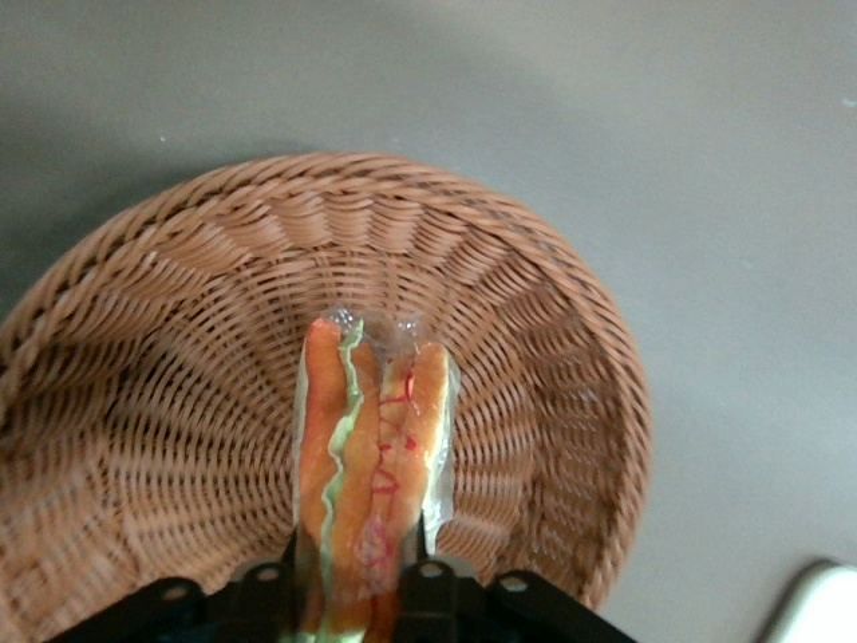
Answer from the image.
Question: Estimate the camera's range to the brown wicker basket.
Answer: roughly 0.222 m

